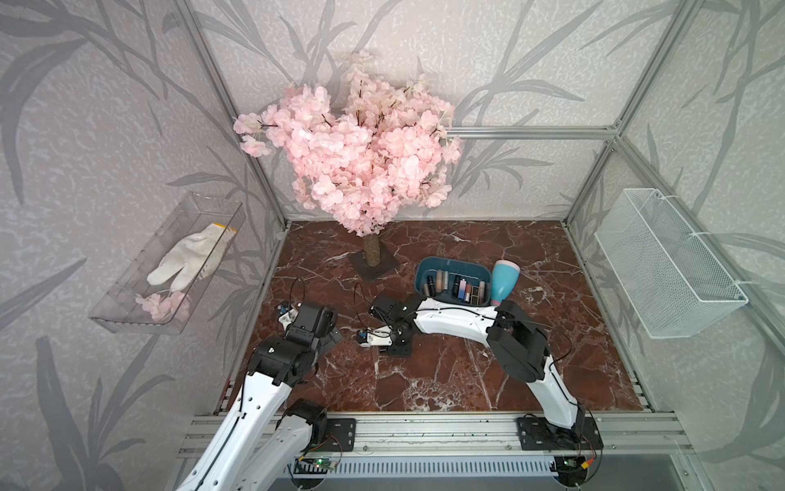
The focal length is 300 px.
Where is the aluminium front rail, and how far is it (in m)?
(381, 435), 0.762 m
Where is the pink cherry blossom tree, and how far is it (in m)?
(389, 147), 0.675 m
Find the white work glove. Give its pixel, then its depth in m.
(194, 257), 0.686 m
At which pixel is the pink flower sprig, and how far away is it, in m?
(169, 307), 0.609 m
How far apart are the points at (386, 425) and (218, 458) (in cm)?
45.1
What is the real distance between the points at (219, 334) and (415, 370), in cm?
58.3
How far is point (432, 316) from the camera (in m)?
0.620
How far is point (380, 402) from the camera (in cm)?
80.3
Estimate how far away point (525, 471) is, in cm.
70.6
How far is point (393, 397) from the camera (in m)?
0.813
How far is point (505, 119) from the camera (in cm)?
95.8
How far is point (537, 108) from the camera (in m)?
0.929
